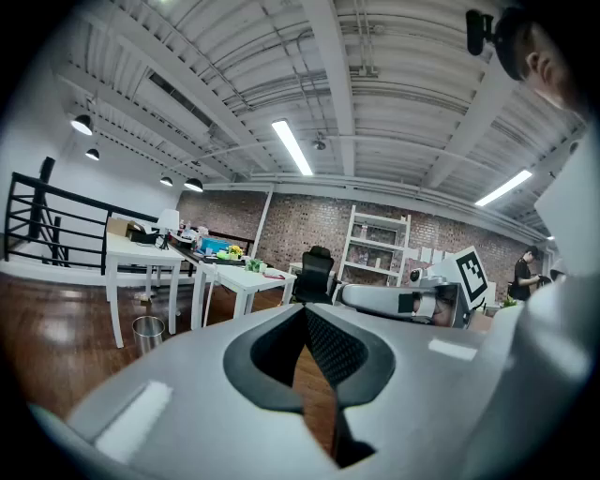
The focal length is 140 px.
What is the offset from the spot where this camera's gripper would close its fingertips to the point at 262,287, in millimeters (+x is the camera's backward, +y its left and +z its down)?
(-896, 298, 337)

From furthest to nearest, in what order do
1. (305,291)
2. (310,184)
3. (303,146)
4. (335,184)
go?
1. (310,184)
2. (335,184)
3. (303,146)
4. (305,291)

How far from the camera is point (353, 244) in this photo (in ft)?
9.30

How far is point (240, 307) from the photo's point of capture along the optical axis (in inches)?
33.39

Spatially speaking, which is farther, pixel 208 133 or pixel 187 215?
pixel 187 215

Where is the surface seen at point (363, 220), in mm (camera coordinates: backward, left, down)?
(-2521, -1170, -275)

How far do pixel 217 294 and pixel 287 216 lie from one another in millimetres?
2311

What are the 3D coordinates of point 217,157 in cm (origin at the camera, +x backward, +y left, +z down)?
(-351.2, 243.0, -227.8)

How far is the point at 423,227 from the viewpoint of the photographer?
2.42m

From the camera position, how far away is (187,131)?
1.96 meters

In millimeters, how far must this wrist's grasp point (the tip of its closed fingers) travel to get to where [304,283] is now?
2163

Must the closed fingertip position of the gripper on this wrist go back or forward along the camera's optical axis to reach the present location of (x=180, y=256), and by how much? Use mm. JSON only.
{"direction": "forward", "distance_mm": 880}

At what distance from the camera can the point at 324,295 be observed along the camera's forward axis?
2.02m

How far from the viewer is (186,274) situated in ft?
6.96

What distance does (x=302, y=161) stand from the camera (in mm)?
2093

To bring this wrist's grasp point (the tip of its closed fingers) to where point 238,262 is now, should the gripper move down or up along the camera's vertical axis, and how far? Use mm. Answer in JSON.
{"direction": "down", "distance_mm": 228}

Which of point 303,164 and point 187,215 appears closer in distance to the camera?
point 303,164

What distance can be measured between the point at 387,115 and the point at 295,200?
258.5 centimetres

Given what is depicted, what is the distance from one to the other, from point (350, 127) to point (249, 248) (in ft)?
11.26

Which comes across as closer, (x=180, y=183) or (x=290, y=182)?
(x=290, y=182)

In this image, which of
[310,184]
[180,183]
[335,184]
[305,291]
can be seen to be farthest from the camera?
[180,183]

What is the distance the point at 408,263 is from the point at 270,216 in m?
3.37

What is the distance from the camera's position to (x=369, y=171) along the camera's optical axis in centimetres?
272.2

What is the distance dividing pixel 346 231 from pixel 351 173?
1175mm

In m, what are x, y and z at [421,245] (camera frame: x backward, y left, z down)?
(-2.385, -2.466, 0.201)

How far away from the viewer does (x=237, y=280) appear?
2.974ft

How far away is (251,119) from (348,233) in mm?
2627
